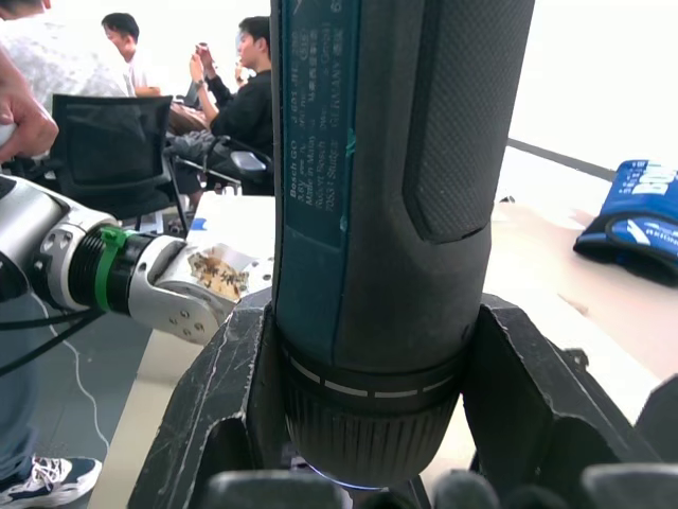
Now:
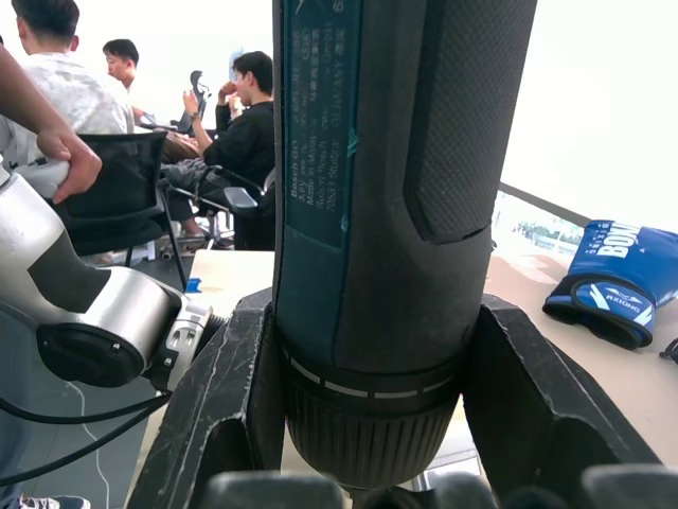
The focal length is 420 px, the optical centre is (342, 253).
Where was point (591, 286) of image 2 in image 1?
[628, 222]
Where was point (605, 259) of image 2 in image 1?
[642, 196]
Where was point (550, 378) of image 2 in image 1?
on the gripper
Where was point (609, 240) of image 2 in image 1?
[646, 177]
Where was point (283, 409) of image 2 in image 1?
on the gripper
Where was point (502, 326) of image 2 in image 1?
on the gripper
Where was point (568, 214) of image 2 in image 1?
[592, 169]
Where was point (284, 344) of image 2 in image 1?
on the gripper
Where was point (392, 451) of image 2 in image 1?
on the gripper
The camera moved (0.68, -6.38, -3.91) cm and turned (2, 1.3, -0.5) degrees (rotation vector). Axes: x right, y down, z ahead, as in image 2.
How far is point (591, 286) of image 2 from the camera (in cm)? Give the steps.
In image 1: (628, 222)
Lens distortion: small
With the camera's turn undone = (628, 222) rotated by (-2, -1.3, 0.5) degrees = (614, 239)
Parallax in y = 239 - 286 = -47 px
Pixels from centre = 239 - 253 = -14 px
Depth = (focal length * move down - pixels from centre * move ahead) / parallax = (420 * (-6.38) - (-14) * (-3.91)) / (-47) = (-2679.6 - 54.74) / (-47) = -2734.34 / (-47) = 58.2 cm
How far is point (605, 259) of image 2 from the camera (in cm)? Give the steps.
In image 1: (642, 196)
Lens distortion: small
With the camera's turn undone = (642, 196) rotated by (-2, -1.3, 0.5) degrees = (627, 214)
Parallax in y = 214 - 259 = -45 px
Pixels from centre = 214 - 253 = -39 px
Depth = (focal length * move down - pixels from centre * move ahead) / parallax = (420 * (-6.38) - (-39) * (-3.91)) / (-45) = (-2679.6 - 152.49) / (-45) = -2832.09 / (-45) = 62.9 cm
